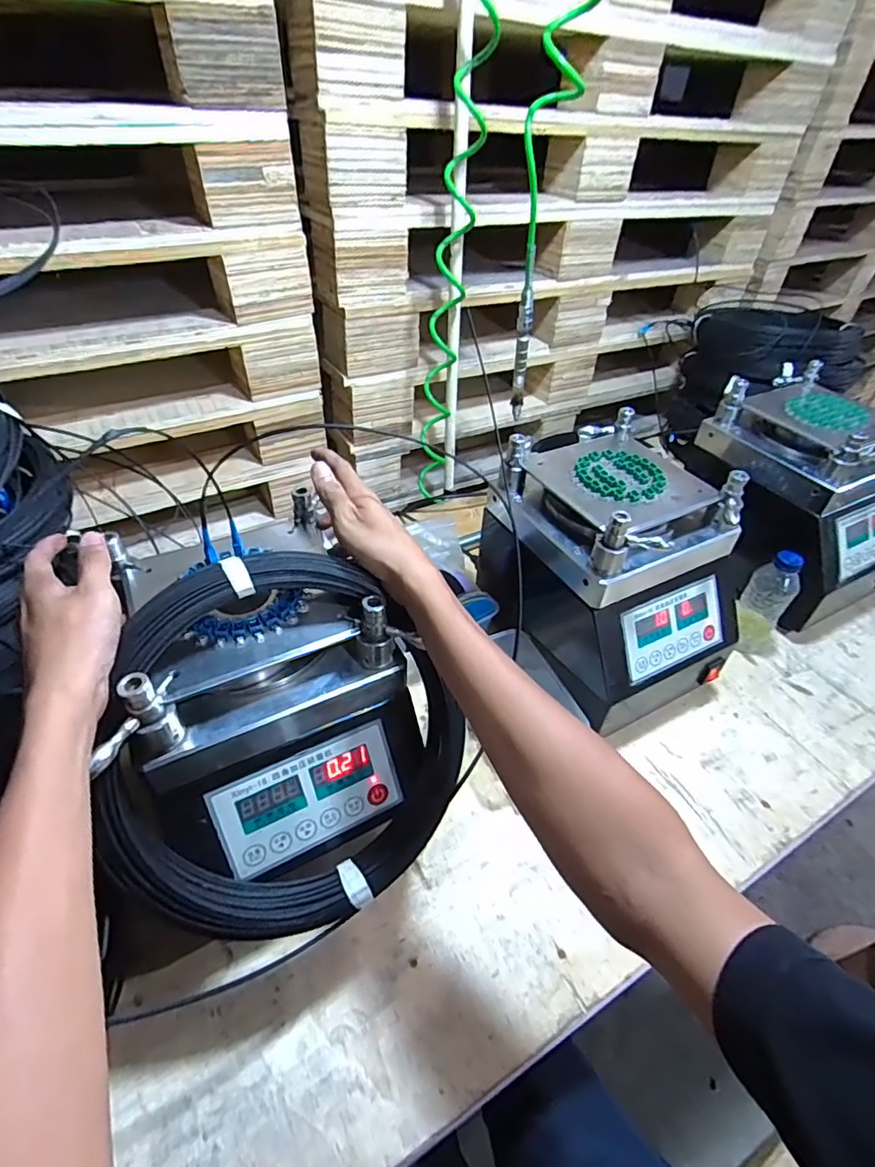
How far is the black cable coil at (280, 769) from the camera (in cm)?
43.3
